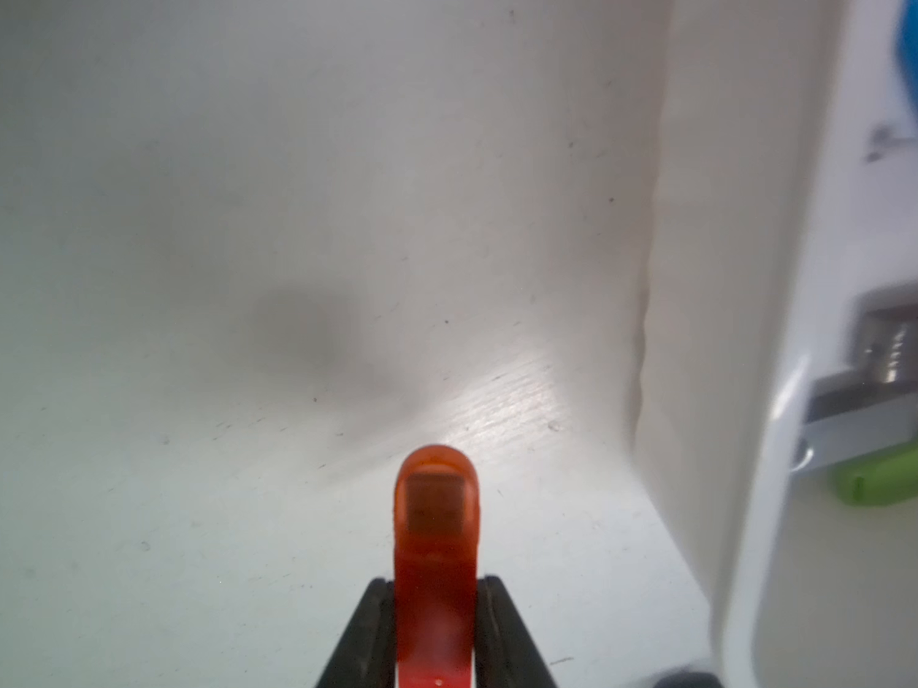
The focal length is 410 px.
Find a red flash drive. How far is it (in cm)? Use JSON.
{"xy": [446, 630], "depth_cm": 8.6}
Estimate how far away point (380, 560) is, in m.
0.15
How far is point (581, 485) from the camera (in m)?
0.14
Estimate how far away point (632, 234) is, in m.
0.11
